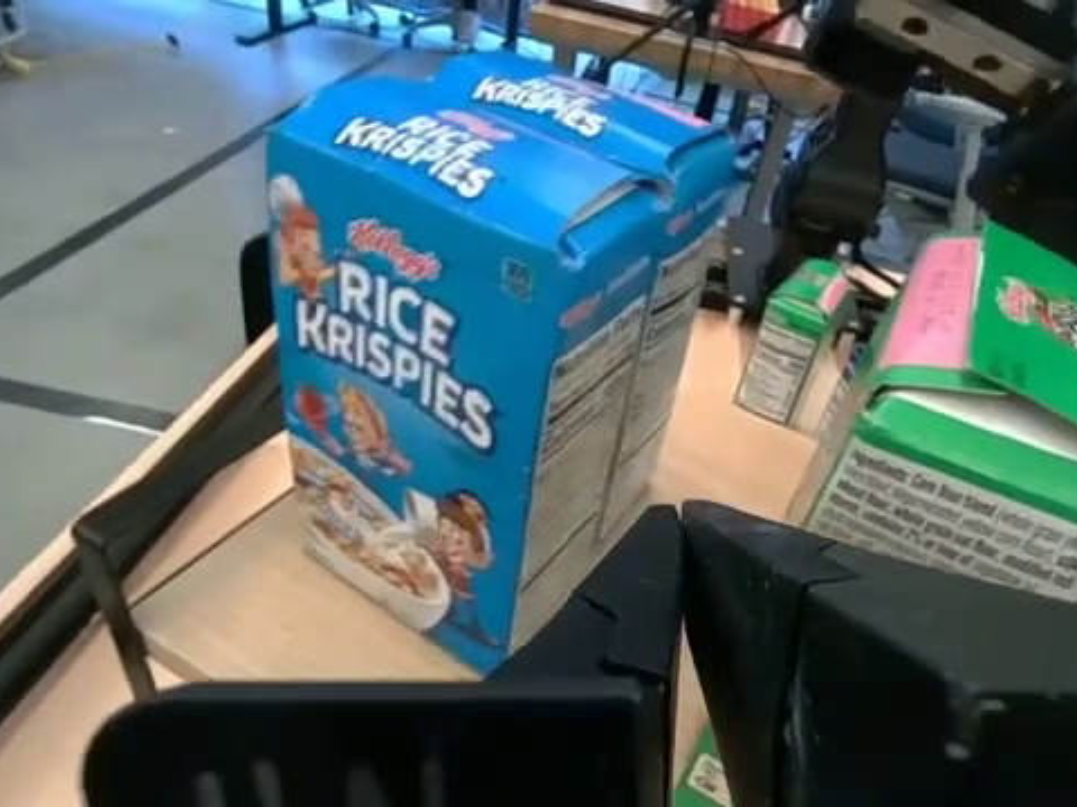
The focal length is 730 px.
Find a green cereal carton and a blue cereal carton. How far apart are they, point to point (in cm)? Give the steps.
Green cereal carton: pixel (974, 474), depth ≈ 9.3 cm
Blue cereal carton: pixel (461, 234), depth ≈ 12.1 cm
Difference across the image ≈ 8.1 cm
Depth difference = 12.1 - 9.3 = 2.8 cm
Straight-line distance = √(difference across the image² + depth difference²) = √(8.1² + 2.8²) = 8.6 cm
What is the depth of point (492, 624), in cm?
17.0
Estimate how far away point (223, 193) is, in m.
2.509
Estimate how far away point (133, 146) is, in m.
2.644
